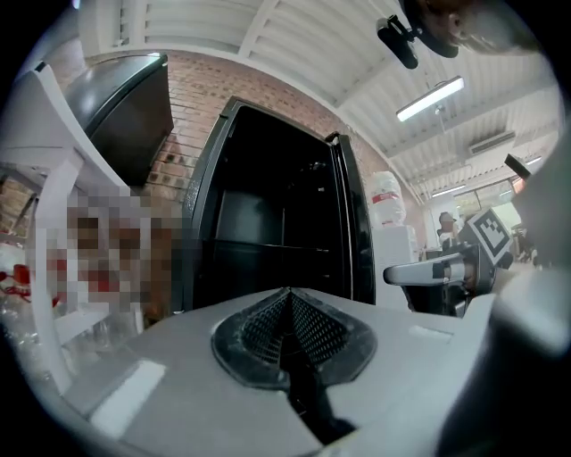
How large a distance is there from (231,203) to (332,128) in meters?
1.438

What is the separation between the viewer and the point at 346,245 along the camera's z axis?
0.320m

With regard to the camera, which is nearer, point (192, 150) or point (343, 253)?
point (343, 253)

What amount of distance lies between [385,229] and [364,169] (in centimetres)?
100.6

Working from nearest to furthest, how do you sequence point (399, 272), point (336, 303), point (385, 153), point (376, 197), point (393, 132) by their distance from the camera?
1. point (336, 303)
2. point (399, 272)
3. point (376, 197)
4. point (393, 132)
5. point (385, 153)

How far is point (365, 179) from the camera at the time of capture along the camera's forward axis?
54.32 inches

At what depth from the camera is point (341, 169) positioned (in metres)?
0.379

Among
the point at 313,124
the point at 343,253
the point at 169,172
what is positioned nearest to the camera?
the point at 343,253

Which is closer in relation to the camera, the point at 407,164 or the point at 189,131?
the point at 189,131

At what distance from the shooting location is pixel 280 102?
943 millimetres

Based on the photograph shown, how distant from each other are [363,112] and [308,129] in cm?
235.1

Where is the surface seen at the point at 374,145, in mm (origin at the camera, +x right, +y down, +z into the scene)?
(1583, -1431, 1992)

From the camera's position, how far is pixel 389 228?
0.776m

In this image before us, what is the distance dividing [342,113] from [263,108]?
206.0 cm

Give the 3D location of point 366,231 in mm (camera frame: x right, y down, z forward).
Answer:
(193, 18, 301)

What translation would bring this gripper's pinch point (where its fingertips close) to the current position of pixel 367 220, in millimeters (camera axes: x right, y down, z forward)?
(192, -62, 197)

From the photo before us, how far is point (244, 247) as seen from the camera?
0.509 metres

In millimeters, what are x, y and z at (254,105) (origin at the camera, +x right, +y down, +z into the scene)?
(-89, -327, 294)

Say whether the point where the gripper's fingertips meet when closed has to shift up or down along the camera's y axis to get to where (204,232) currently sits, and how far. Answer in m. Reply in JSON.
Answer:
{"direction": "up", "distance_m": 0.039}

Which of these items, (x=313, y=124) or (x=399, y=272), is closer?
(x=399, y=272)

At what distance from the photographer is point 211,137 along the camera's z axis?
8.55 inches

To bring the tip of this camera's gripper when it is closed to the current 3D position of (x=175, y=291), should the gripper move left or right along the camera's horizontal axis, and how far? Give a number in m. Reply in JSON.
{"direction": "left", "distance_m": 0.164}

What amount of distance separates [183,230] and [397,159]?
4.012 m

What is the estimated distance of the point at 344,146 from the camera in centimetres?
37.9

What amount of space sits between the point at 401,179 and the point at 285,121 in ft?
12.874

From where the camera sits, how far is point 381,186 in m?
0.877

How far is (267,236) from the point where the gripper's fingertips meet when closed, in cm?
46.3
